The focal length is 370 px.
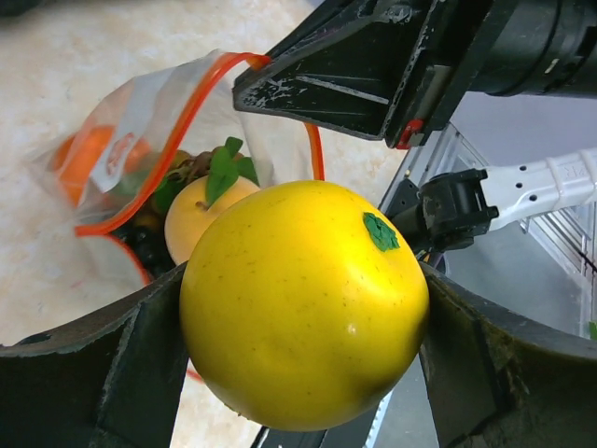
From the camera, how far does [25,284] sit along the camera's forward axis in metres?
0.300

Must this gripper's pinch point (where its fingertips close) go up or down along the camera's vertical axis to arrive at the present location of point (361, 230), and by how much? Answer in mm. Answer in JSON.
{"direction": "up", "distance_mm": 18}

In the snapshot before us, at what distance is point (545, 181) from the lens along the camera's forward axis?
390 millimetres

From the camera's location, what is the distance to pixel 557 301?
712 mm

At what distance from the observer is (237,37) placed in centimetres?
50.5

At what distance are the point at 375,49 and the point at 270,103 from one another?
5.6 cm

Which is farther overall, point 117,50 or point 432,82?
point 117,50

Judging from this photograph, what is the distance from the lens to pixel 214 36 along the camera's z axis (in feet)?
1.587

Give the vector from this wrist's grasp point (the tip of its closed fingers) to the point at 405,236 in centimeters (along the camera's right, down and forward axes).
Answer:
(13.7, -0.3, 34.4)

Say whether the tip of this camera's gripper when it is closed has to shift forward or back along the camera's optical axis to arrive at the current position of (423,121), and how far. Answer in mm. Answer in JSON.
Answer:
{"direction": "forward", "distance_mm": 29}

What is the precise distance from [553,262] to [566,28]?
0.740 m

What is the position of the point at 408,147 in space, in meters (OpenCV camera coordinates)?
(0.055, -0.041, 0.192)

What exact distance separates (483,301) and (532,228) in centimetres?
77.4

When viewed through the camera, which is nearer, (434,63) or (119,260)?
(434,63)

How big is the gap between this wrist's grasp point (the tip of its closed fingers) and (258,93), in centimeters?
9.3

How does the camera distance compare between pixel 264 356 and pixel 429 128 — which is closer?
pixel 264 356

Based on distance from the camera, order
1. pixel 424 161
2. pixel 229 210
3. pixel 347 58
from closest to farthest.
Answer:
1. pixel 229 210
2. pixel 347 58
3. pixel 424 161

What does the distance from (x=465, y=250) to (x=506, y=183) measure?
0.236 meters

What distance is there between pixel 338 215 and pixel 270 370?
44 mm

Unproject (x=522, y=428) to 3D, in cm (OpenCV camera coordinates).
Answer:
(4.3, 4.0, 7.0)

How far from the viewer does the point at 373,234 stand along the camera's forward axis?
0.336 ft

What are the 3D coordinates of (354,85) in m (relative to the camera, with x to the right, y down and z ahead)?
(0.025, -0.068, 0.178)

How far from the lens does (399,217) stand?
19.92 inches

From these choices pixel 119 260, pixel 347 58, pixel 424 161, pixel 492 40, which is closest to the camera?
pixel 492 40

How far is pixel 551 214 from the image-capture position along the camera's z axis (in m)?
0.808

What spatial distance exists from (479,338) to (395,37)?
133mm

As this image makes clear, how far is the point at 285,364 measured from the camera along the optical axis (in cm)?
8.9
